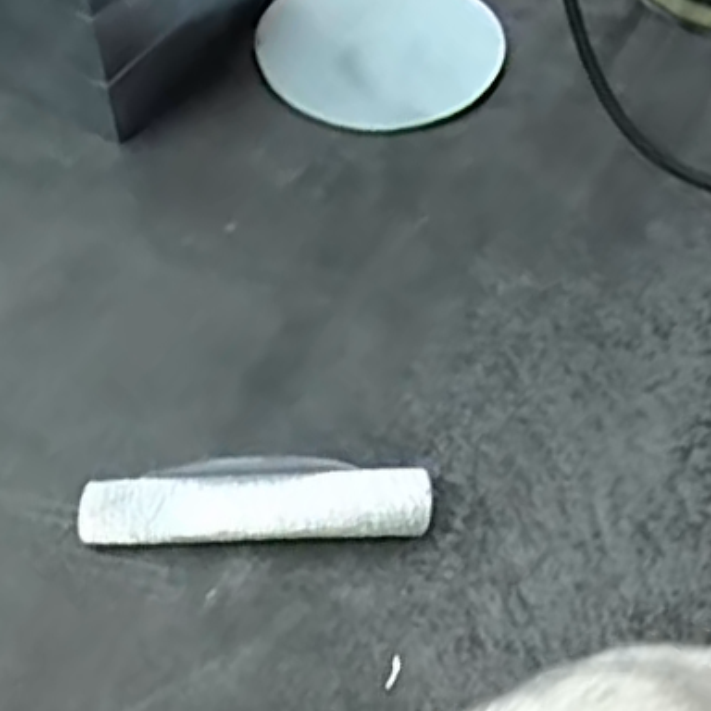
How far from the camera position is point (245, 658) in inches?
12.94

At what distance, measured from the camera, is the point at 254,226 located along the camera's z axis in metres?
0.442

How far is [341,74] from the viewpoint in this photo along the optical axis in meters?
0.487

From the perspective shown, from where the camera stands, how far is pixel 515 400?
388 mm

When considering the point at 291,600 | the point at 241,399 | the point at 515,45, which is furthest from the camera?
the point at 515,45

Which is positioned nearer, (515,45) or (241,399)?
(241,399)

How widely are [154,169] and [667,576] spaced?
0.272 meters

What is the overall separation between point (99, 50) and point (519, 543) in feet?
0.860

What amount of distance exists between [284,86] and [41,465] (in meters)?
0.222

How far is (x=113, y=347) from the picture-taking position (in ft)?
1.299

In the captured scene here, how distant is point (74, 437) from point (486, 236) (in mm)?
185

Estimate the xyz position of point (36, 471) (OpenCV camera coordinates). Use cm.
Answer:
(-11.4, 4.1, 36.5)

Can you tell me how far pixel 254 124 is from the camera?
0.478 metres

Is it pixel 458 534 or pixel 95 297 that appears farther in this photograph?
pixel 95 297

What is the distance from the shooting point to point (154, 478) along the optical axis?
35.9 cm

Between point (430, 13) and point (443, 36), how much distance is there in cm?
1.7

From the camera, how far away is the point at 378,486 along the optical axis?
0.350 m

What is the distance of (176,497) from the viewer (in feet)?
1.157

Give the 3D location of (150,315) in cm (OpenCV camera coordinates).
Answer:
(-8.1, -1.6, 40.7)

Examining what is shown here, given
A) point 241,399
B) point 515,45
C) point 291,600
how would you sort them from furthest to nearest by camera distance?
point 515,45, point 241,399, point 291,600

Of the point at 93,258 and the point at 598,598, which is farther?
the point at 93,258

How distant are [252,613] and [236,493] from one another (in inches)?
1.59

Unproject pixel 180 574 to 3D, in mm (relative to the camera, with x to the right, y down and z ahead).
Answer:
(-58, 73, 344)
